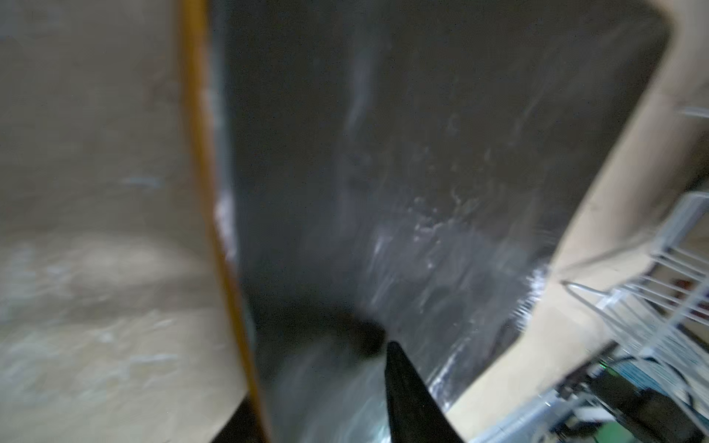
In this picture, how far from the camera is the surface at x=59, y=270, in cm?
6.8 cm.

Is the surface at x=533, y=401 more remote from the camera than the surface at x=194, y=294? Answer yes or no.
Yes.

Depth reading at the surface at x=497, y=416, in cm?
39.9 cm.

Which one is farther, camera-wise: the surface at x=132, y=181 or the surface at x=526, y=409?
The surface at x=526, y=409.

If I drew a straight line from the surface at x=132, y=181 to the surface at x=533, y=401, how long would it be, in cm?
66.8 cm.

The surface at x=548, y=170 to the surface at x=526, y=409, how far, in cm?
57.7 cm.

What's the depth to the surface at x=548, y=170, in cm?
11.0 cm.

